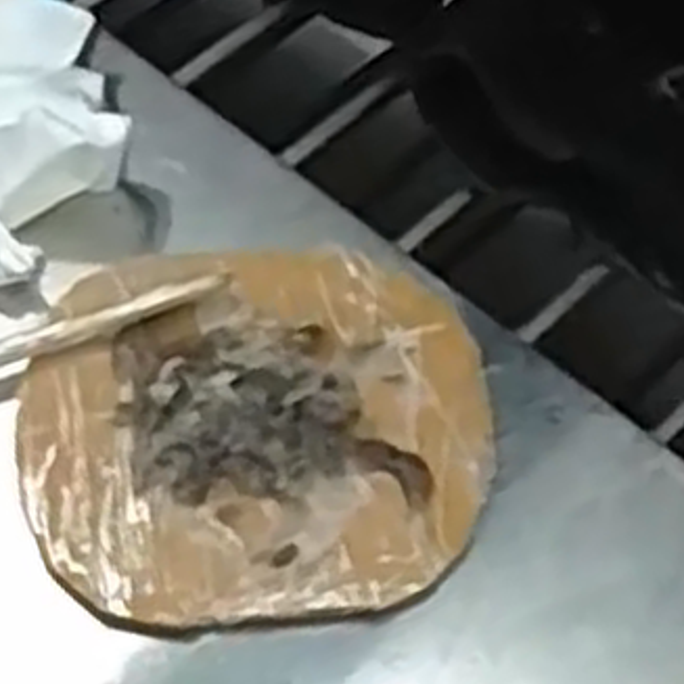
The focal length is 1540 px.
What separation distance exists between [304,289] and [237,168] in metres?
0.067

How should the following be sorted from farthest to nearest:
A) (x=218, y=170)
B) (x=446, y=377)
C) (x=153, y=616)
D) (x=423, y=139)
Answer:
(x=423, y=139) → (x=218, y=170) → (x=446, y=377) → (x=153, y=616)

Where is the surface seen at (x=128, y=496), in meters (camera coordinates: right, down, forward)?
(-0.068, 0.050, 0.493)

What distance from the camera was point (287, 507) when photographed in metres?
0.491

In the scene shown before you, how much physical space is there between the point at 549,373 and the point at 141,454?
0.146 meters

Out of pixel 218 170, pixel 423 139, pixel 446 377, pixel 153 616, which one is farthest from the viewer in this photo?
pixel 423 139

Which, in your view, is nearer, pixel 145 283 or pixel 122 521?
pixel 122 521

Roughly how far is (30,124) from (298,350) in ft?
0.401

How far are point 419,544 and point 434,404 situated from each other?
0.181ft

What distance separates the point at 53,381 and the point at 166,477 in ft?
0.192

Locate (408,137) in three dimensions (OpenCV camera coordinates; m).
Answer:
(0.040, -0.122, 0.929)

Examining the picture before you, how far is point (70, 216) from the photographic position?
1.886 ft

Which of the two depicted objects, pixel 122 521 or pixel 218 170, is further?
pixel 218 170

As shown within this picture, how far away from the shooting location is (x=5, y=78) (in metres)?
0.557

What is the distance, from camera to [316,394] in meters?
0.506

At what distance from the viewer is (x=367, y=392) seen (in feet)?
1.712

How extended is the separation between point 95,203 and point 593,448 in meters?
0.205

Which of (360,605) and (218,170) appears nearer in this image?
(360,605)

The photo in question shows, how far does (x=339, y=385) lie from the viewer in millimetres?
507

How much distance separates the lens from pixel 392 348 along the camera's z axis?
53.2 cm

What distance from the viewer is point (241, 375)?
513 mm

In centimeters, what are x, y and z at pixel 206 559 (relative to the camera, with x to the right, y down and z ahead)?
(-4.3, 6.8, 48.0)

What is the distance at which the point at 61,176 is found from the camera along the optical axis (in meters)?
0.549
